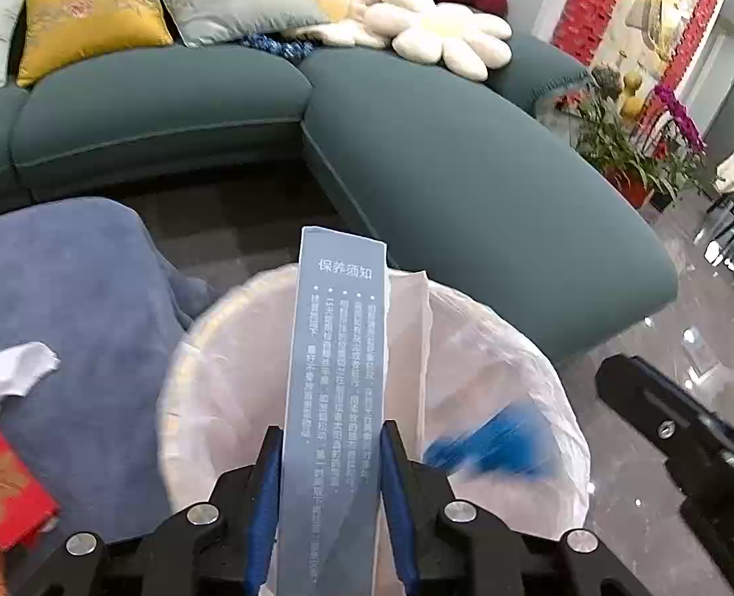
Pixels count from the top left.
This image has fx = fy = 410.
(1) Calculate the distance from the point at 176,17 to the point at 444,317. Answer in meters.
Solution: 1.111 m
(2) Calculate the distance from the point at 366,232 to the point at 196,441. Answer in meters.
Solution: 0.565 m
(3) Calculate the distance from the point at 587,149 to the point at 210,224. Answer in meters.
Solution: 1.501 m
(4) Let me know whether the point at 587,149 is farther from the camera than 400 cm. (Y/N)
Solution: N
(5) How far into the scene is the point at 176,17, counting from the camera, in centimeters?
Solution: 84.3 cm
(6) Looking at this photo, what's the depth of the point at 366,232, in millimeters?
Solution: 710 mm
